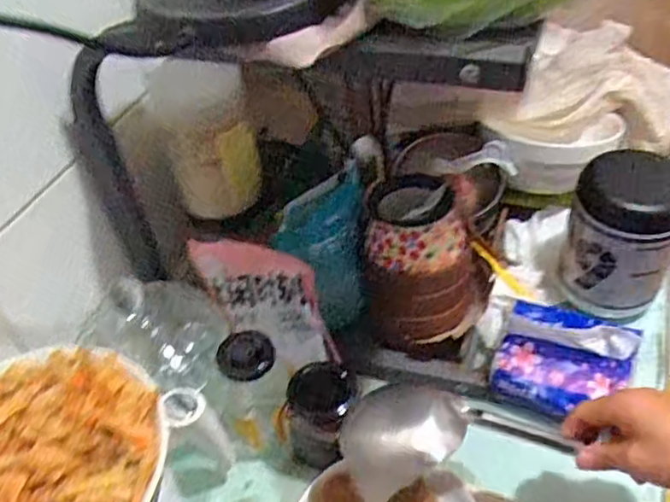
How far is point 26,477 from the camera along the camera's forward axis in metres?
0.393

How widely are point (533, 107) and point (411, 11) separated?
0.412m

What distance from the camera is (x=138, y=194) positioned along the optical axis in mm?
596

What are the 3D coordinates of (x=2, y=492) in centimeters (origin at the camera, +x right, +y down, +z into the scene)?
(-19.7, 14.3, 38.4)

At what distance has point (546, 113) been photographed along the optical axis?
2.445 ft

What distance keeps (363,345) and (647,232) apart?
0.280 meters

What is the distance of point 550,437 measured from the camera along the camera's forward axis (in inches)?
18.70

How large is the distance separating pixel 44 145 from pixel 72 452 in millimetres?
259

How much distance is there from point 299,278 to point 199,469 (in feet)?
0.680

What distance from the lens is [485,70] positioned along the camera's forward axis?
0.377 meters

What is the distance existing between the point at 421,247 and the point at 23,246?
353 mm

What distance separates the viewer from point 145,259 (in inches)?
24.96

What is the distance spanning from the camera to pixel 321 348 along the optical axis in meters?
0.581

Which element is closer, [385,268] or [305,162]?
[385,268]

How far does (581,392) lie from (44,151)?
0.509 metres

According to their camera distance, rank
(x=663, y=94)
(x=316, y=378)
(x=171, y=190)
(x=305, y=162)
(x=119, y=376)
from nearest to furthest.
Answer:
(x=119, y=376)
(x=316, y=378)
(x=171, y=190)
(x=305, y=162)
(x=663, y=94)

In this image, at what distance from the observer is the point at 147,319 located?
1.849ft

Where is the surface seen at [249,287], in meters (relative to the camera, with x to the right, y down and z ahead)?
(-0.076, 0.032, 0.575)

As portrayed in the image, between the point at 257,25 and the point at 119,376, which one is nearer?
the point at 257,25

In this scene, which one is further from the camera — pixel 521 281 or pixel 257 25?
pixel 521 281

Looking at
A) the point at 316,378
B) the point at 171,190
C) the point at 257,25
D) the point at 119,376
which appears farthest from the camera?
the point at 171,190

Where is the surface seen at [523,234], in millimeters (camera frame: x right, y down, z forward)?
(215, -19, 740)

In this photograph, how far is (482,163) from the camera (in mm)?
709
